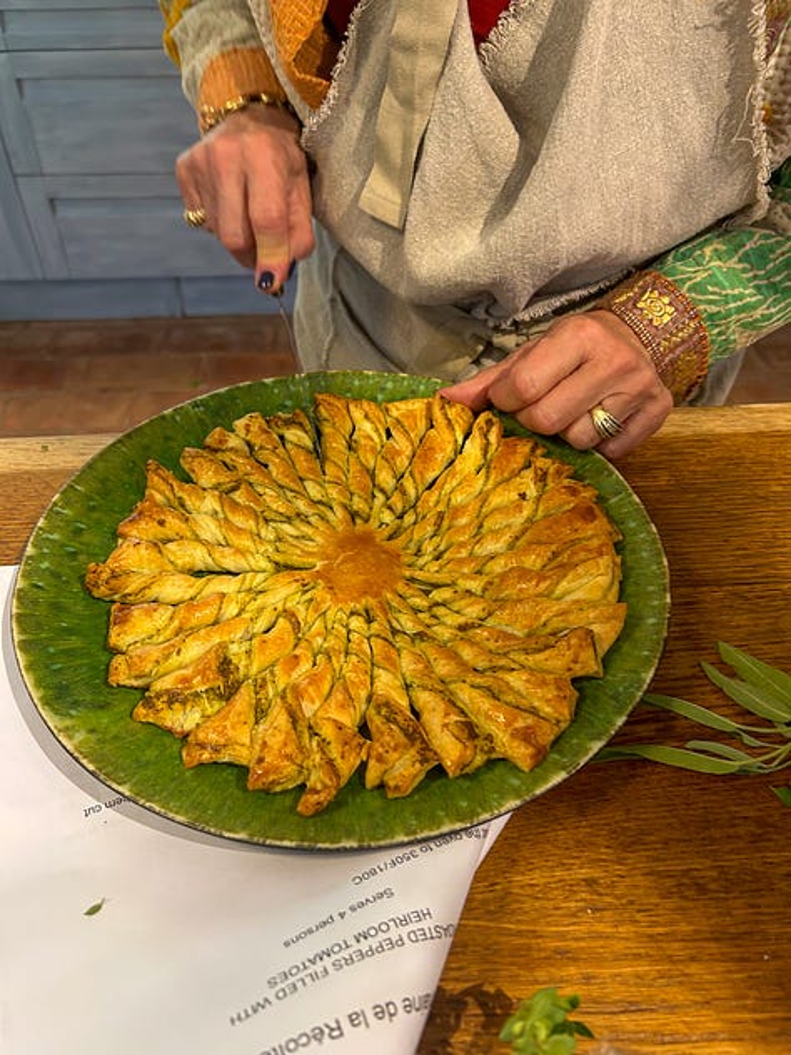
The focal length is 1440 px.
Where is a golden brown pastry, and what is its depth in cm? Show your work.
Position in the image: (361, 595)
Edges: (110, 610), (616, 580)
Size in pixels = √((616 - 110)² + (610 - 580)²) = 507 px
True size ≈ 28.5 cm
Distance = focal length × true size / size in pixels = 1440 × 28.5 / 507 = 80.9 cm
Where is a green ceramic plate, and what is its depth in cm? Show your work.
Position in the image: (222, 788)
Edges: (12, 613), (638, 693)
Size in pixels = √((638 - 12)² + (693 - 613)²) = 631 px
True size ≈ 33.2 cm
Distance = focal length × true size / size in pixels = 1440 × 33.2 / 631 = 75.8 cm
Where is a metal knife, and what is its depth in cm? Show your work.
Position in the image: (287, 324)
Edges: (281, 286), (297, 368)
Size in pixels = √((297 - 281)² + (368 - 286)²) = 84 px
True size ≈ 5.5 cm
Distance = focal length × true size / size in pixels = 1440 × 5.5 / 84 = 94.3 cm
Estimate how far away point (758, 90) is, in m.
0.84
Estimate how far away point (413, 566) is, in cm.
84.3
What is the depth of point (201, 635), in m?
0.79
